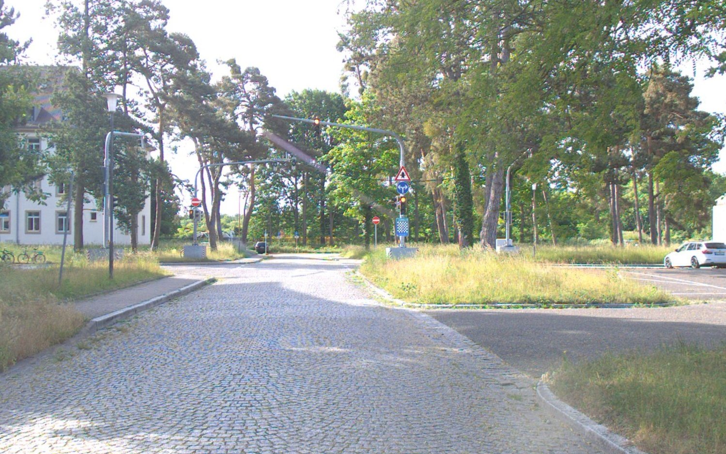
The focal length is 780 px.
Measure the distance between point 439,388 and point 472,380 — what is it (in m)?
0.69

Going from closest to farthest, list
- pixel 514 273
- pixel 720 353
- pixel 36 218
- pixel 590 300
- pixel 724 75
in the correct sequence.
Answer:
pixel 724 75
pixel 720 353
pixel 590 300
pixel 514 273
pixel 36 218

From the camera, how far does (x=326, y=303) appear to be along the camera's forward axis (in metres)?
18.9

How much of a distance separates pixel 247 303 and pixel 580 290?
27.0ft

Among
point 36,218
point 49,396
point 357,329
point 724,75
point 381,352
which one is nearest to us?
point 724,75

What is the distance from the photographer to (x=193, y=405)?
7.15m

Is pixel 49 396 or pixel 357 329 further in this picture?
pixel 357 329

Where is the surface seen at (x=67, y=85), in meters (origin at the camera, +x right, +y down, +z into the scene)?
(-19.35, -8.86, 50.61)

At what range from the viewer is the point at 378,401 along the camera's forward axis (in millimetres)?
7454

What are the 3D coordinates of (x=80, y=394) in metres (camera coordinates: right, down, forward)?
(-2.91, 1.64, 7.90)

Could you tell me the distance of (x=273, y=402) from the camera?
23.5 ft

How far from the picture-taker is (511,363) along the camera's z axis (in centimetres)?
1041

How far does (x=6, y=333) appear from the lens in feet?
32.7

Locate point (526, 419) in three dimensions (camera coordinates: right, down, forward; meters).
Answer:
(1.48, 1.66, 7.10)

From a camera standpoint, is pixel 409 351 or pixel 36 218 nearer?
pixel 409 351

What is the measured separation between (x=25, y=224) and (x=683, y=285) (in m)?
67.0

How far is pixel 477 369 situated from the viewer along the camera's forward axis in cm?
972

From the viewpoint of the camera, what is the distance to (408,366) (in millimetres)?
9669

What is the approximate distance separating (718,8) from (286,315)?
457 inches

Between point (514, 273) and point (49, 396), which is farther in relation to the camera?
point (514, 273)

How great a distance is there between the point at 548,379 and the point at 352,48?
470 centimetres

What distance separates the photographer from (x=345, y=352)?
418 inches

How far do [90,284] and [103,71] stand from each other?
35391 mm
